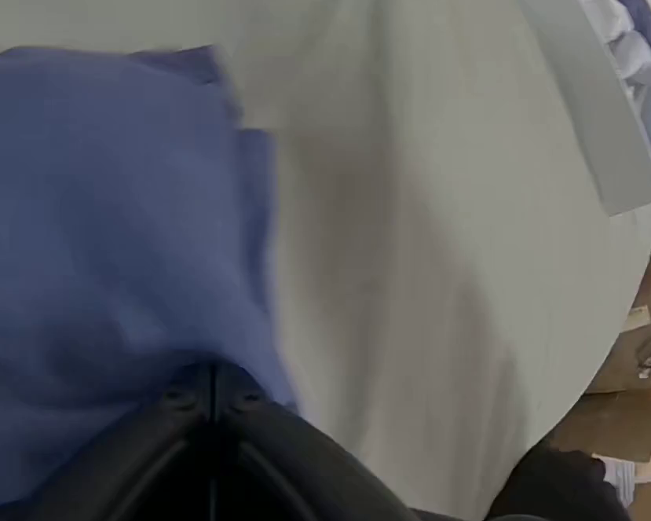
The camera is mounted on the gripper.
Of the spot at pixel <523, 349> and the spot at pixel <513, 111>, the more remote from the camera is the spot at pixel <513, 111>.
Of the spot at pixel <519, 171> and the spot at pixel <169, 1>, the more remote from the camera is the spot at pixel <519, 171>.
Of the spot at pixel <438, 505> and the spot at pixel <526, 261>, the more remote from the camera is the spot at pixel <526, 261>.
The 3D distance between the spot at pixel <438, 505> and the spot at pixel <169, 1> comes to 25 centimeters.
